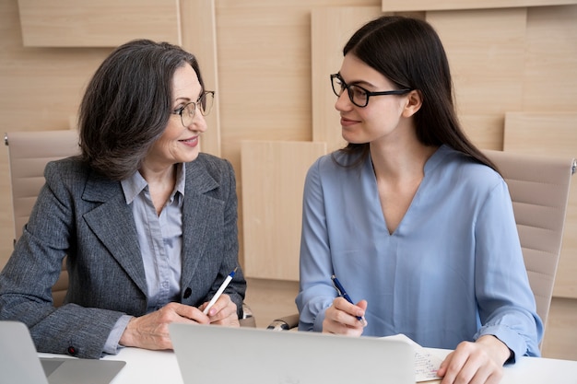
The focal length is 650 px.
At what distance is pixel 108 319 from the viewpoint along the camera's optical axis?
1.58 meters

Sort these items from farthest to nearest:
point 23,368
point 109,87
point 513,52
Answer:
point 513,52 → point 109,87 → point 23,368

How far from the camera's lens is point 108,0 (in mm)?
3201

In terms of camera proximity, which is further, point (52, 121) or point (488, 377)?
point (52, 121)

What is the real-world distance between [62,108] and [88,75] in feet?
0.78

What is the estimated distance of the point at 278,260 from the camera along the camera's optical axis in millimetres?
3219

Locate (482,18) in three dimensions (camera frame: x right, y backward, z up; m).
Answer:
(0.81, -2.72, 0.73)

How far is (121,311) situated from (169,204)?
0.33m

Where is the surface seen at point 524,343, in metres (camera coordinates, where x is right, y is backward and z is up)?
(0.52, -1.44, -0.34)

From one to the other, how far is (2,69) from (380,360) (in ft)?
10.4

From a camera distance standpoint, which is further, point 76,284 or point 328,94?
point 328,94

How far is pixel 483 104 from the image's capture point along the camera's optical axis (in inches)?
110

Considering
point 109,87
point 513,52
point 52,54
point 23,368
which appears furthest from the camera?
point 52,54

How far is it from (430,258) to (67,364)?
0.94m

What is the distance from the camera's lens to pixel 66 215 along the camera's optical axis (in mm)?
1759

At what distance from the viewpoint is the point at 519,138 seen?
2.72 meters

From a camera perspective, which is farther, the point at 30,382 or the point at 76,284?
the point at 76,284

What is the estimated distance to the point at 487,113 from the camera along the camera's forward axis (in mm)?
2803

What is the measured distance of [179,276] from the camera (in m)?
1.84

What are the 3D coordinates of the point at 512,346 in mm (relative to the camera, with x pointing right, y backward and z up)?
(487, -1410, -337)

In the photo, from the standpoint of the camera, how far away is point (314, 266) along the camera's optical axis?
1.84m

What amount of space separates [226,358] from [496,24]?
217 cm

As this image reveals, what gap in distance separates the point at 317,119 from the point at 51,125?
148 centimetres
